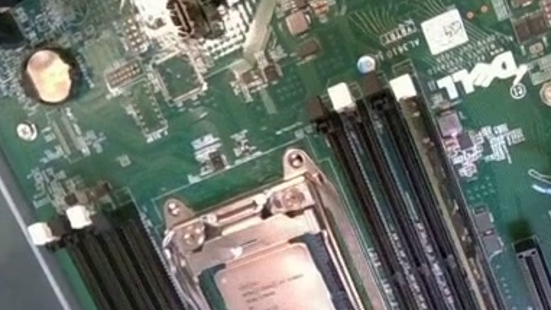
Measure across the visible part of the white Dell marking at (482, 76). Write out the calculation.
Real size ~ 2.6 cm
Edges: (447, 76), (524, 76)
Apparent size = 524 - 447 = 77 px
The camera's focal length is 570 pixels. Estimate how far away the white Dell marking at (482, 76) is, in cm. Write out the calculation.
Distance from the camera = focal length * real size / apparent size = 570 * 2.6 / 77 = 19.2 cm
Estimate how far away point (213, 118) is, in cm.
21.8
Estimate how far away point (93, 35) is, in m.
0.218
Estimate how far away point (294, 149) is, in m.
0.214
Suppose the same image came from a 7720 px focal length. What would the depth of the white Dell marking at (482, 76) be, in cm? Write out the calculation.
Distance from the camera = focal length * real size / apparent size = 7720 * 2.6 / 77 = 260.7 cm
